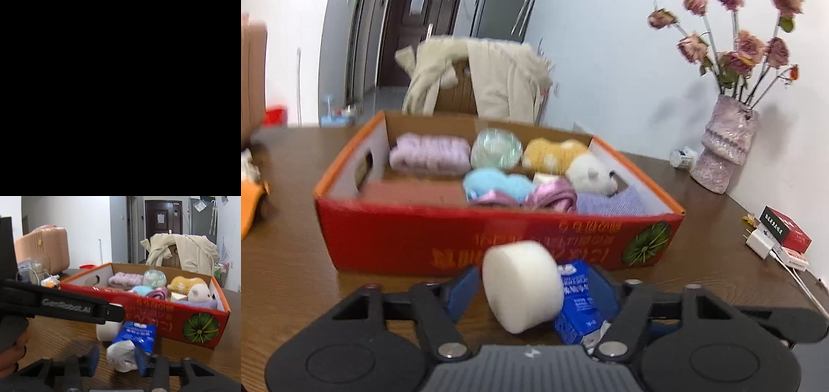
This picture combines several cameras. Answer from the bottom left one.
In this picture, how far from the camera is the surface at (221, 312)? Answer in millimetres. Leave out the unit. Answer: 173
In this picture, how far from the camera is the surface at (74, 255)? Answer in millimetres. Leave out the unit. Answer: 3214
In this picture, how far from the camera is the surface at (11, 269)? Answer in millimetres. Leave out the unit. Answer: 463
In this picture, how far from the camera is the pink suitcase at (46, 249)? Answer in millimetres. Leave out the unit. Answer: 558
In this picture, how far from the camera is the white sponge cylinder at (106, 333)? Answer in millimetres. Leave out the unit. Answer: 205
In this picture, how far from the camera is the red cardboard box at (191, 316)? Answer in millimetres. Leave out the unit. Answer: 195
